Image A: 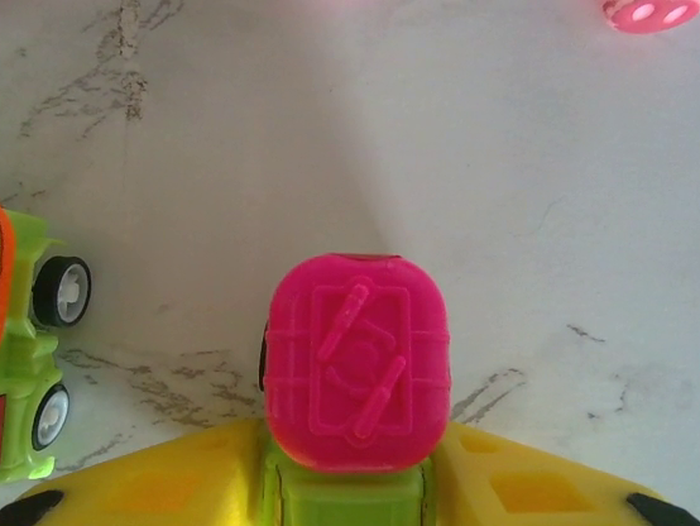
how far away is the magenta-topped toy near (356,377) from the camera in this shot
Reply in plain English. 6.5 centimeters from the camera.
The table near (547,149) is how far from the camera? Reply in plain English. Roughly 10.2 centimeters from the viewpoint.
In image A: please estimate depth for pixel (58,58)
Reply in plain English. Approximately 9.9 centimeters.
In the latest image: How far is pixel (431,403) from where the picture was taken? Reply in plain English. It's about 6.5 centimeters away.
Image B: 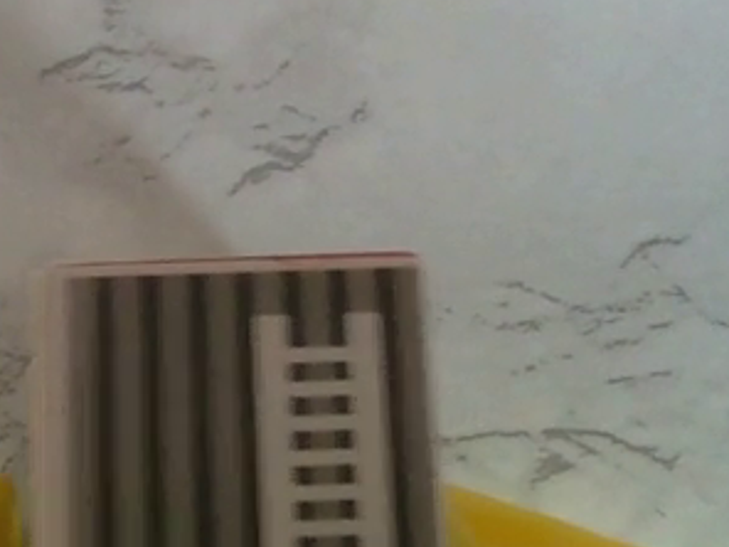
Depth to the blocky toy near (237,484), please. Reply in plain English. I'd say 6.1 centimeters.
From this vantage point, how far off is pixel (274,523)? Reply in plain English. About 6.1 centimeters from the camera.
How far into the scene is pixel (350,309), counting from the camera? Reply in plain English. 6.4 centimeters.
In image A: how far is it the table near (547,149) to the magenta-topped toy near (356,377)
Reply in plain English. Best guess: 6.7 centimeters.
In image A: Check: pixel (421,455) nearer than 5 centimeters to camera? No.
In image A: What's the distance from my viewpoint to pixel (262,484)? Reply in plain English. It's about 8.0 centimeters away.
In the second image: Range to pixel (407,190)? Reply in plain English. The camera is 10.4 centimeters from pixel (407,190).
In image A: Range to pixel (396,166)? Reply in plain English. The depth is 10.0 centimeters.
